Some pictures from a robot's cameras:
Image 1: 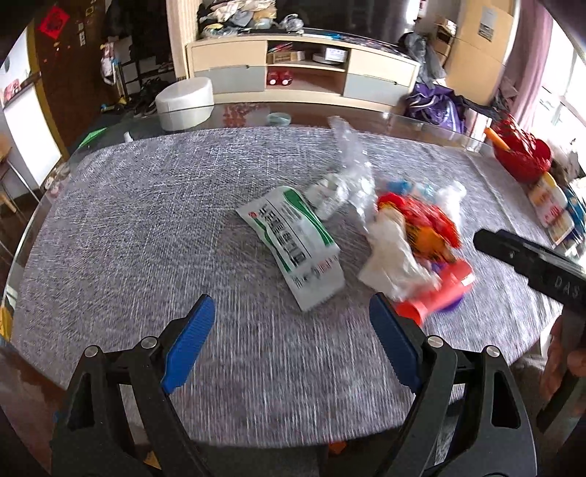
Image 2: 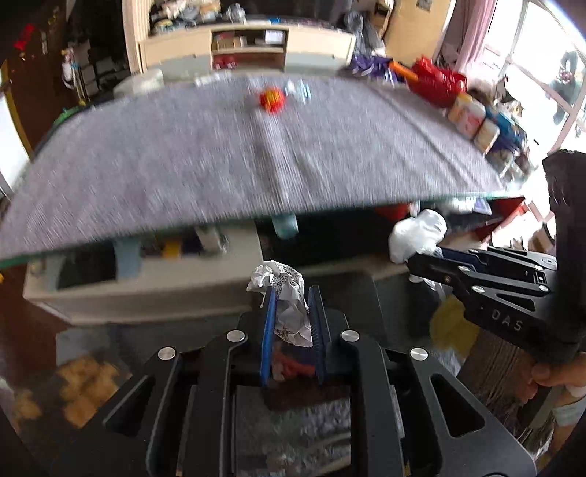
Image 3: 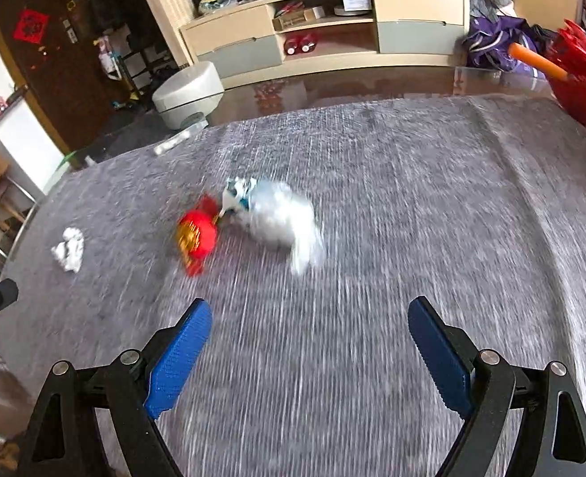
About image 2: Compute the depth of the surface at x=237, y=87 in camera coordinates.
35.3 cm.
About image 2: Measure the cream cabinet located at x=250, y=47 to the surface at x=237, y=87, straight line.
129.9 cm.
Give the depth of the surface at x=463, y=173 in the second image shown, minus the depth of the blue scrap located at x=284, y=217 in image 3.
12.1 cm.
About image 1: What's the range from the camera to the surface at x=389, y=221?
18.3 cm.
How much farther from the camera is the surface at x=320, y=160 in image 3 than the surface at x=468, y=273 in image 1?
8.9 cm.
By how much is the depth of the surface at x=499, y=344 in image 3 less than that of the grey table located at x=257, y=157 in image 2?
10.9 cm.
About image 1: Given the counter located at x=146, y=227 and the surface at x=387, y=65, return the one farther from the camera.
The surface at x=387, y=65.
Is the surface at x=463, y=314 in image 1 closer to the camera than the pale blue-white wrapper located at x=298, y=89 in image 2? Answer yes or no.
Yes.
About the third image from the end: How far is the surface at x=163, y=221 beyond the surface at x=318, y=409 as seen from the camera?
8.7 cm.
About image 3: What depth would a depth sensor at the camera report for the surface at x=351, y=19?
101.0 cm.
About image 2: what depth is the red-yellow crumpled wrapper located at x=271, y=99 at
28.8 cm.
